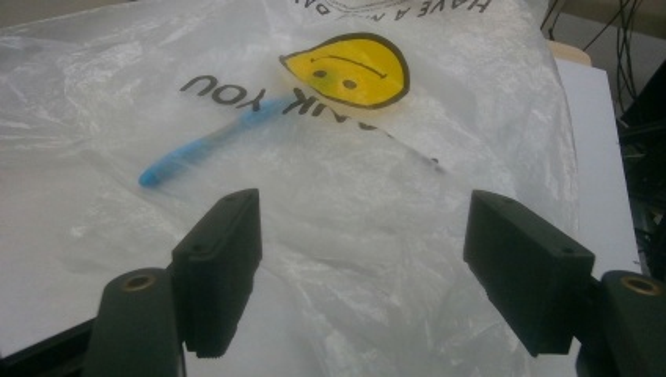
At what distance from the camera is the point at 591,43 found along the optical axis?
1.419 meters

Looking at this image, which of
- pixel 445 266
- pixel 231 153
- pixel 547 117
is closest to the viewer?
pixel 445 266

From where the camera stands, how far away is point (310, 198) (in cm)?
22.2

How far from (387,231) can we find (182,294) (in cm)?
15.9

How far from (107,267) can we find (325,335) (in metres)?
0.123

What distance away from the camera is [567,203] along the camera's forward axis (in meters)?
0.243

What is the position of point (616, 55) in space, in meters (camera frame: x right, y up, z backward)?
(1.149, 0.538, -1.374)

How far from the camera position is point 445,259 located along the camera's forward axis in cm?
20.5

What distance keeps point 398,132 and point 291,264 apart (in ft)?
0.426

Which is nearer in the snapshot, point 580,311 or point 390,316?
point 580,311

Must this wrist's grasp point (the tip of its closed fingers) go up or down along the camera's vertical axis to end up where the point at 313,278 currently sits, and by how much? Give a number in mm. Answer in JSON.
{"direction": "down", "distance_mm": 43}

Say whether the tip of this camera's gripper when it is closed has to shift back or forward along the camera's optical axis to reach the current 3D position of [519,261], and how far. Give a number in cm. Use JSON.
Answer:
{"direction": "back", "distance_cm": 3.5}

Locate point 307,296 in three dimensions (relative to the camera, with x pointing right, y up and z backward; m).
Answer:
(-0.014, -0.058, -0.183)

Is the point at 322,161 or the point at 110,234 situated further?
the point at 322,161

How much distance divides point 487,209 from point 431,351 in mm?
112

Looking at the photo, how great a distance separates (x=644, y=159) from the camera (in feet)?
3.666

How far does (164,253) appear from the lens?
19.0cm

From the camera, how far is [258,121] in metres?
0.261

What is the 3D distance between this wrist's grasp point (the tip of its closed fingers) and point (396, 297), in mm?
95

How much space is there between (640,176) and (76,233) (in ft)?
4.931

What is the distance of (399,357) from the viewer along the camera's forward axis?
0.553 ft

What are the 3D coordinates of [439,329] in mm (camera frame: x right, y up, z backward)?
(56, -74, -179)

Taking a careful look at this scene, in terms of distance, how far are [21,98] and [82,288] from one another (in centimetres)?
18.6

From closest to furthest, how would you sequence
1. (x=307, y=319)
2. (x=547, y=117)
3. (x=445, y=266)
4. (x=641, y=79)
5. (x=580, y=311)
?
(x=580, y=311), (x=307, y=319), (x=445, y=266), (x=547, y=117), (x=641, y=79)

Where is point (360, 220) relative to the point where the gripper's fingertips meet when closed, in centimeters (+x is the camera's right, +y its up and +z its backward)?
(0.9, -1.4, -10.3)

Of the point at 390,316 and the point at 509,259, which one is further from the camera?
the point at 390,316

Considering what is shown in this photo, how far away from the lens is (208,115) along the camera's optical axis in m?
0.264
